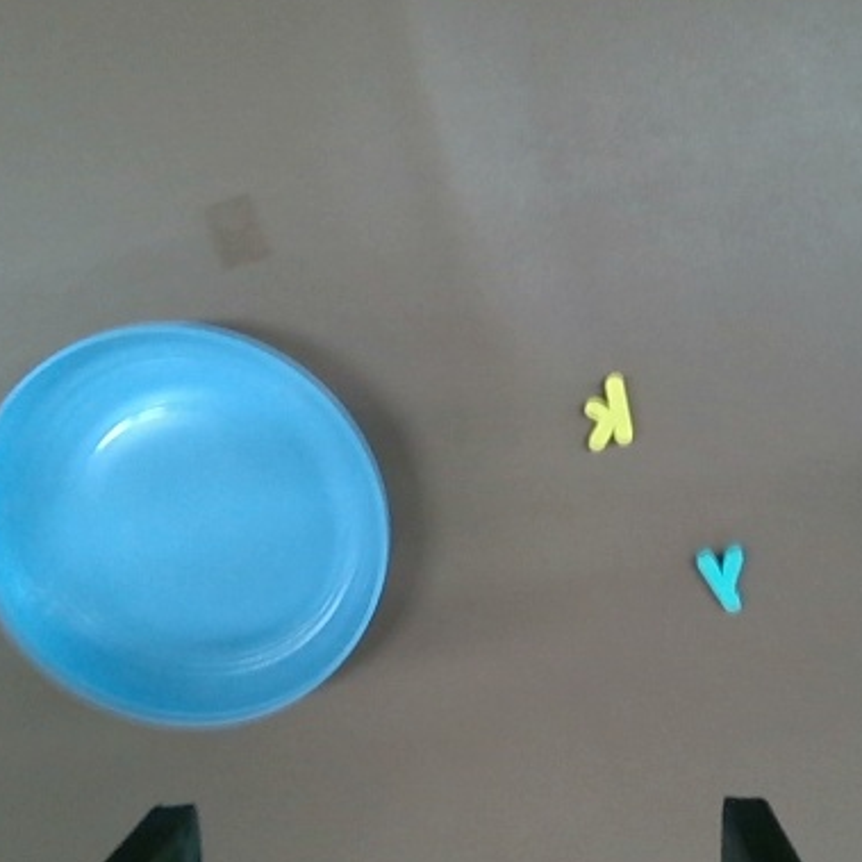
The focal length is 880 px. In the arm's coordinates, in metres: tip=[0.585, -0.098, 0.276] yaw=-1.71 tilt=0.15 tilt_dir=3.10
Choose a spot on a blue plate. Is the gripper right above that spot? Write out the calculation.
Blue plate: pixel (178, 528)
Spot straight below the gripper: (491, 475)
Error right in the picture ≈ -0.155 m
Error up in the picture ≈ -0.023 m
Picture right, in the arm's axes = (cos(yaw), sin(yaw)) = (cos(-1.71), sin(-1.71)) = (-0.139, -0.990)
Picture up, in the arm's axes = (-sin(yaw), cos(yaw)) = (0.990, -0.139)
Move = error right × picture right + error up × picture up = -0.155 × (-0.139, -0.990) + (-0.023) × (0.990, -0.139) = (-0.001, 0.157) m
Target = tip + move = (0.585, -0.098) + (-0.001, 0.157) = (0.584, 0.059) m
Distance to move = √((-0.001)² + 0.157²) = 0.157 m
Lined up (within 0.02 m)? 0.157 ≥ 0.02, so no
